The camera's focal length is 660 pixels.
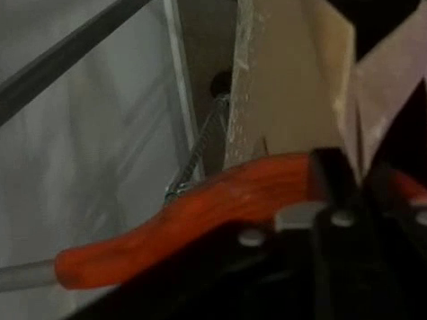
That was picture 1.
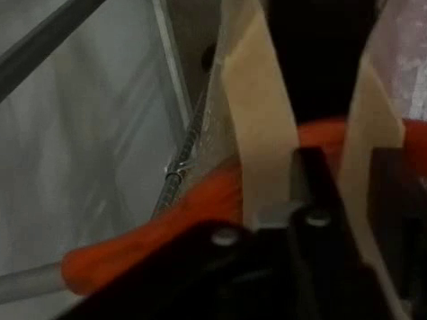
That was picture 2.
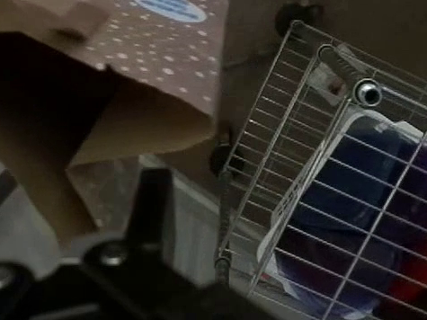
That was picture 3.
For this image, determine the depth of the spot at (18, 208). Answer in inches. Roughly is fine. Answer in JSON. {"result_in": 45}
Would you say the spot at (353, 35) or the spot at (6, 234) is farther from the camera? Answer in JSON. {"result": "spot at (353, 35)"}
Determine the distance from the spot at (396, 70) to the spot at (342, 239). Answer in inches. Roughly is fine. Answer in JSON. {"result_in": 35}
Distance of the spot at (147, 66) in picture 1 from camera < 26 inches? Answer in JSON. {"result": false}
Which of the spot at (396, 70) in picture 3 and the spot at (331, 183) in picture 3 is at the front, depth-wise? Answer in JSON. {"result": "spot at (331, 183) in picture 3"}
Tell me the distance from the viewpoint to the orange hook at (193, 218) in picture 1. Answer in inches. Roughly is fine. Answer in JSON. {"result_in": 7}
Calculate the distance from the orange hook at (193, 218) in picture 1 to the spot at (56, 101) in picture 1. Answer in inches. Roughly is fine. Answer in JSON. {"result_in": 33}
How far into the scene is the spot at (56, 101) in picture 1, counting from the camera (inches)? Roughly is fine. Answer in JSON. {"result_in": 39}
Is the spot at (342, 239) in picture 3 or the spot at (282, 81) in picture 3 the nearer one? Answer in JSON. {"result": "spot at (342, 239) in picture 3"}
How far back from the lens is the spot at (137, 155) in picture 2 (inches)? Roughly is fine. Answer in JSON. {"result_in": 52}
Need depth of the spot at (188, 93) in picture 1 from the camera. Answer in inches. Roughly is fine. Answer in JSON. {"result_in": 68}
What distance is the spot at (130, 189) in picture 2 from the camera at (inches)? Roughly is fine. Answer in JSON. {"result_in": 50}
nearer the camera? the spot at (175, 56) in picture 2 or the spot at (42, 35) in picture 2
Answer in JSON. {"result": "spot at (42, 35) in picture 2"}
